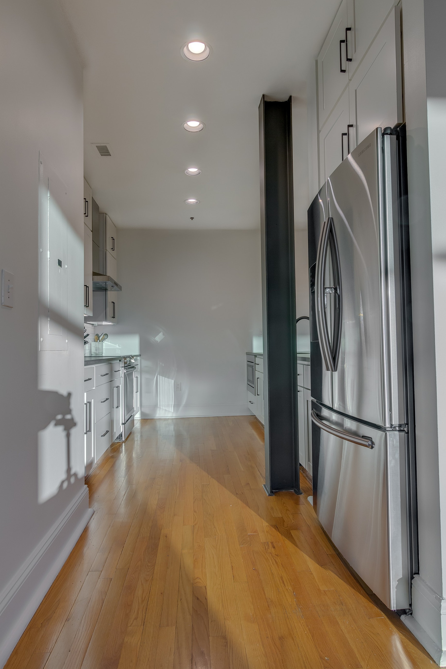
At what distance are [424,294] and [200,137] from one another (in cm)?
260

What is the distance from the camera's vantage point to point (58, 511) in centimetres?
192

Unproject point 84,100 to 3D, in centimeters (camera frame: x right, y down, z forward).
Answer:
(-92, -156, 287)

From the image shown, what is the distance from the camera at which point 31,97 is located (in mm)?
1664

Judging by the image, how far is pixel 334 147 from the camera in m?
2.17

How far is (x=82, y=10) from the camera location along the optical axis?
2.10 m

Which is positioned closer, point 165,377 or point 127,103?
point 127,103

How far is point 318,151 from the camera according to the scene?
2453 mm

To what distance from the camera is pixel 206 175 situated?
415 cm

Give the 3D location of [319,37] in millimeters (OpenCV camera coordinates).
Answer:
(521, -1602, 2352)

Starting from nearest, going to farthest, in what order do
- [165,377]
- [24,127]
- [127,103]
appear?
[24,127] < [127,103] < [165,377]

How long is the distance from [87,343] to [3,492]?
12.5ft

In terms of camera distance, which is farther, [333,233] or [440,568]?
[333,233]

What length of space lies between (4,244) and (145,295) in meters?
4.59

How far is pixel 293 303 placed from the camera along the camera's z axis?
2846mm

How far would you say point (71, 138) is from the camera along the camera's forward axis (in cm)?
229

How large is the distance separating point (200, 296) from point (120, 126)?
3056 mm

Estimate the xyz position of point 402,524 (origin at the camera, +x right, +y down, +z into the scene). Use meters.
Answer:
(0.59, 0.63, 1.45)

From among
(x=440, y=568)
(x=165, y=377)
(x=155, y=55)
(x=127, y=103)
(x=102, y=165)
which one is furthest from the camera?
(x=165, y=377)

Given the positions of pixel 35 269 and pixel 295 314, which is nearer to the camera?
pixel 35 269

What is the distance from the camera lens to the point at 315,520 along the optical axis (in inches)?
91.8

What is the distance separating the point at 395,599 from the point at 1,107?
2039mm

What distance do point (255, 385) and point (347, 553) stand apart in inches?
133
